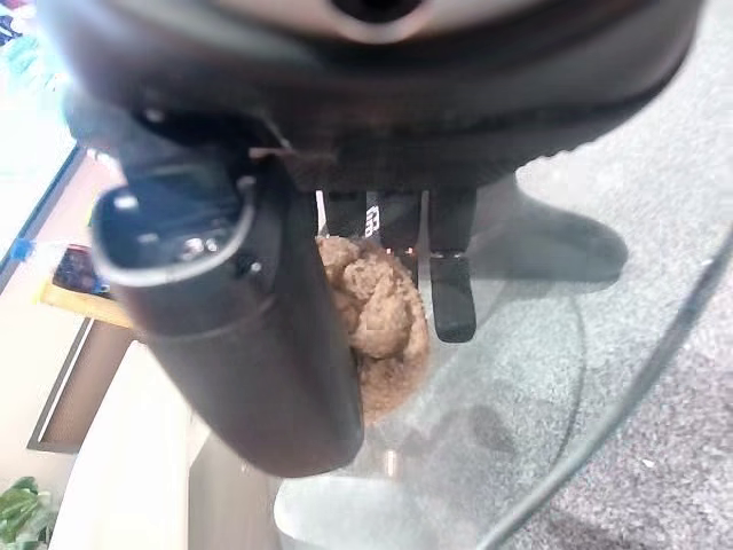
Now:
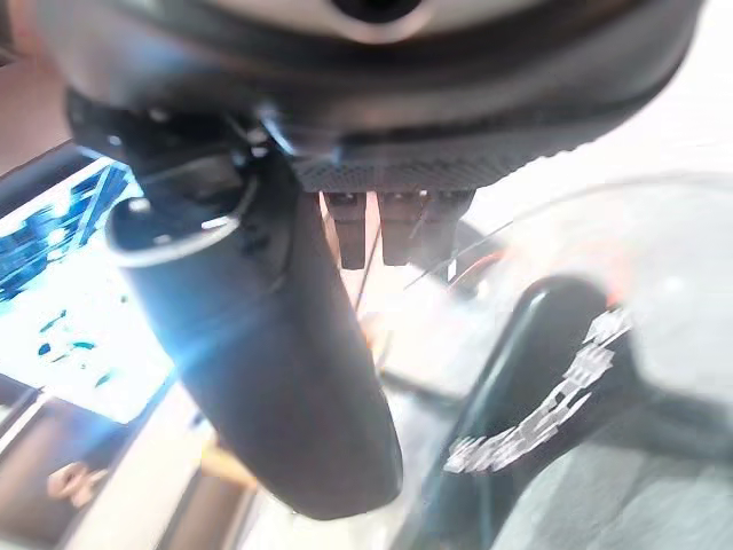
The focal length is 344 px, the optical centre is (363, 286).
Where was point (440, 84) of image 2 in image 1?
on the gripper
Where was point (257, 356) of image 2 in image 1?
moved
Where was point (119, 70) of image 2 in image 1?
on the gripper
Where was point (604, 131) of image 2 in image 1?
on the gripper
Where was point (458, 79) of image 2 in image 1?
on the gripper
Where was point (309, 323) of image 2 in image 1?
moved
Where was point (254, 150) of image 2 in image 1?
moved
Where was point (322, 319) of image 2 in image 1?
moved
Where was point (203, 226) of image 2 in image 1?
moved
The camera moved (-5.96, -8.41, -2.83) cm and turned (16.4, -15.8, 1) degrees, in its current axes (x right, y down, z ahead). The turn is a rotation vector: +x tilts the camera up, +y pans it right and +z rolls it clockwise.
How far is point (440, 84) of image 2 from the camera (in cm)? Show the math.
Match in image 1: it moves with the camera, so can't triangulate
Depth by eye ≈ 4.6 cm
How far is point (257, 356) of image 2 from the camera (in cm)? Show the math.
Match in image 1: it moved, so can't triangulate
Depth by eye ≈ 6.4 cm
